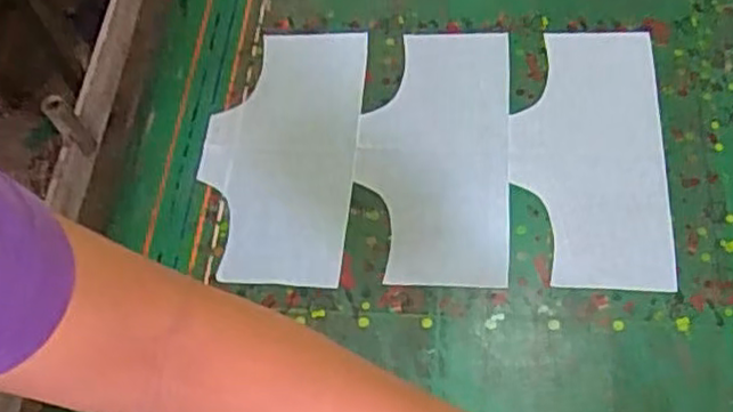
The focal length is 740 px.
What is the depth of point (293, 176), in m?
0.74
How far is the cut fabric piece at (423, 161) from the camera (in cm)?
73.9
